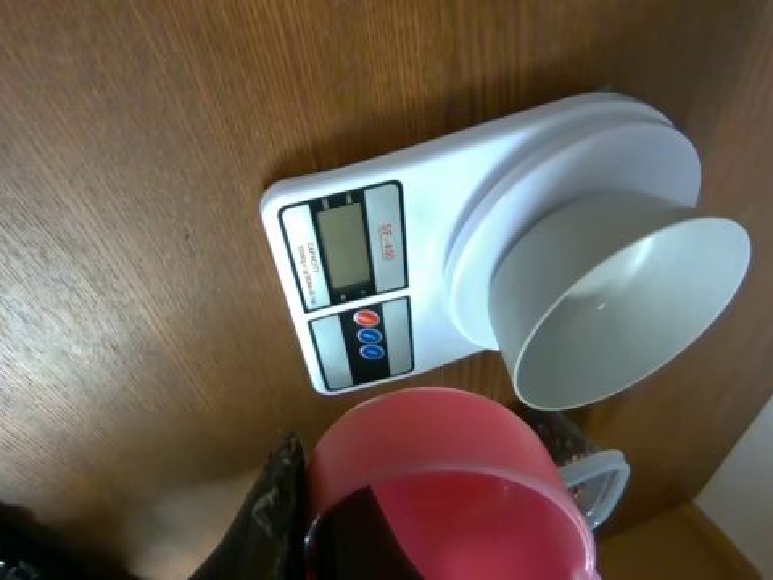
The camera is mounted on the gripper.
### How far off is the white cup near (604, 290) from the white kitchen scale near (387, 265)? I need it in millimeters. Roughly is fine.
131

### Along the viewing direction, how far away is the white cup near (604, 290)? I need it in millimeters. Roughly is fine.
292

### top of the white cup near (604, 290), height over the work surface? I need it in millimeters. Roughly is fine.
87

